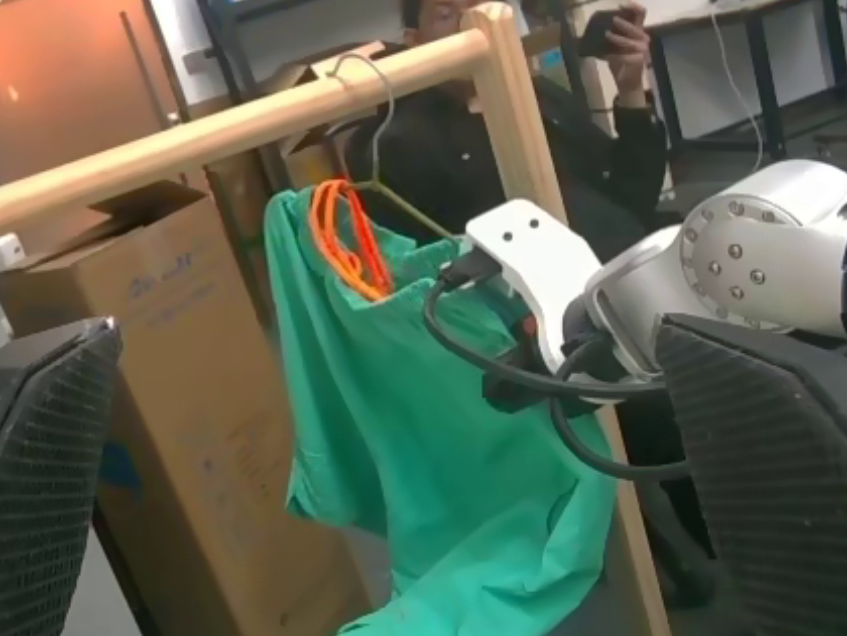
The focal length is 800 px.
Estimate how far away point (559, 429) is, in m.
0.355
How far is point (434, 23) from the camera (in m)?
1.193
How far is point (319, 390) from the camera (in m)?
0.587
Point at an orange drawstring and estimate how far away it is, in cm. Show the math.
Pixel: (364, 269)
Edge pixels: (321, 253), (374, 232)
Span in the image = sqrt((374 - 321)**2 + (253 - 232)**2) = 57 px
Real span ~ 4.1 cm
Depth = focal length * real span / span in the image = 800 * 4.1 / 57 = 57.5 cm
